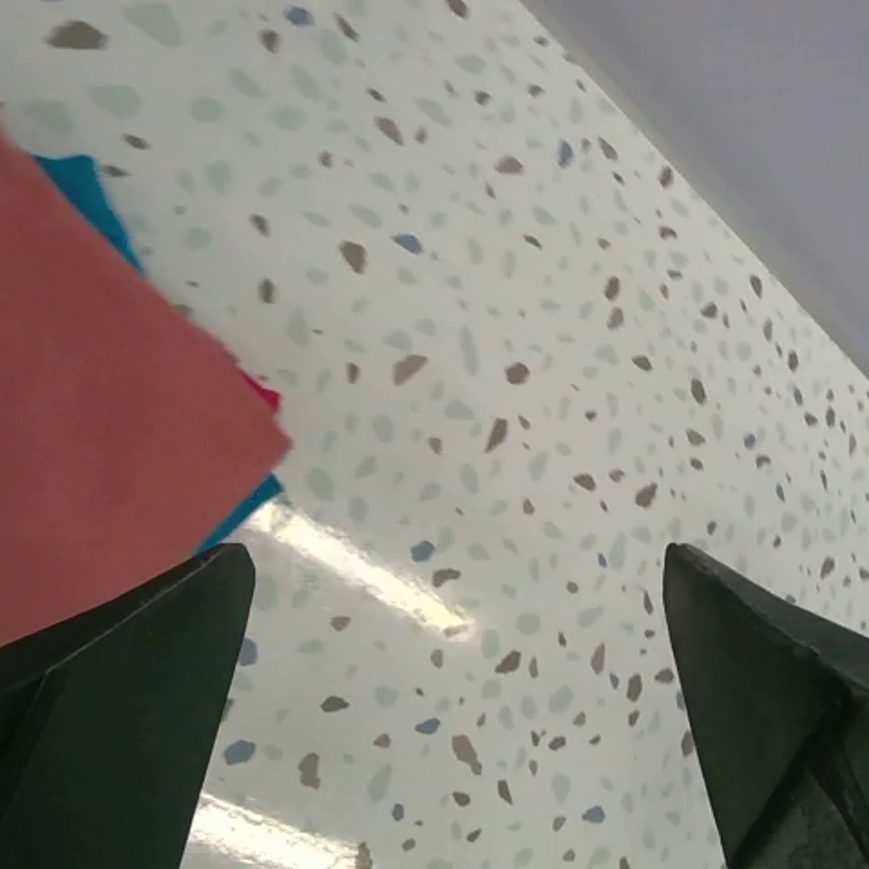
lateral offset of the cloth seen at (85, 433) from the gripper fingers in cm?
Answer: left by 14.8
How far does the TCP still need to travel forward to reach the level of the cloth seen at (85, 433) in cm? Digits only.
Answer: 10.2
